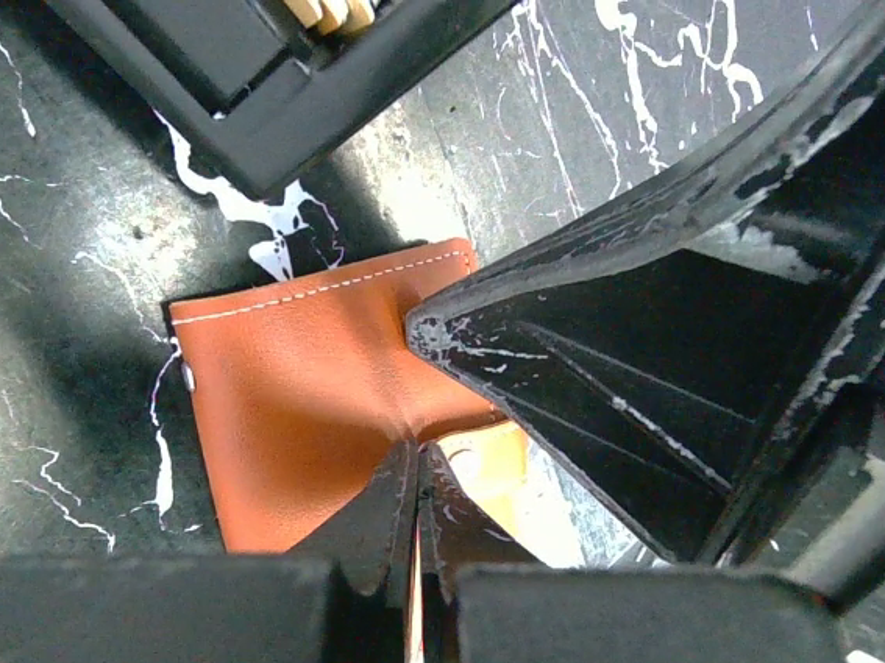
[request] is the gripper right of the small brown leather-like folding wallet
[reply] yes
